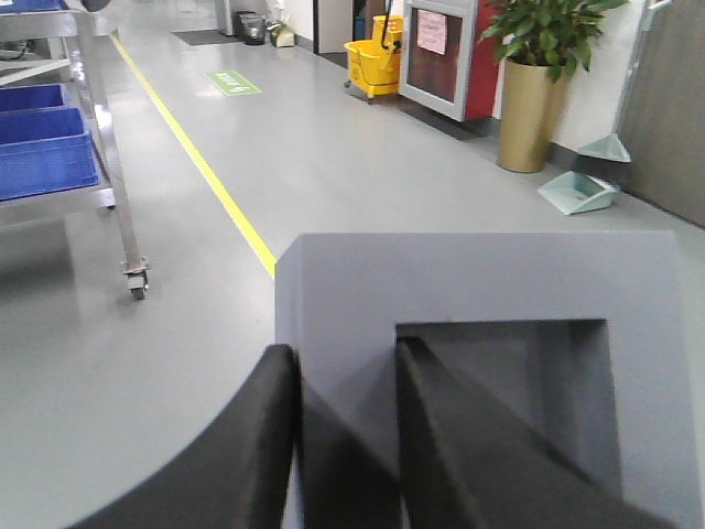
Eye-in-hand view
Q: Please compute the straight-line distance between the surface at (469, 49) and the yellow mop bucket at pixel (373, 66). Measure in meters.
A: 0.87 m.
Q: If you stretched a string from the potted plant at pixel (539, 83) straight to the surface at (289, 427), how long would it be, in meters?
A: 2.75 m.
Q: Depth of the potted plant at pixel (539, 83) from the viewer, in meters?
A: 2.57 m.
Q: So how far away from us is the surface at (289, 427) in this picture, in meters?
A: 0.11 m.
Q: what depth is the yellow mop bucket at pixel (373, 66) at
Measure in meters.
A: 3.71 m.
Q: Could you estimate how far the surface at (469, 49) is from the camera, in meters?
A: 3.00 m.
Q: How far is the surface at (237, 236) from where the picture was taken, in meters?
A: 2.20 m.
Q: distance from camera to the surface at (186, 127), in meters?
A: 3.36 m.
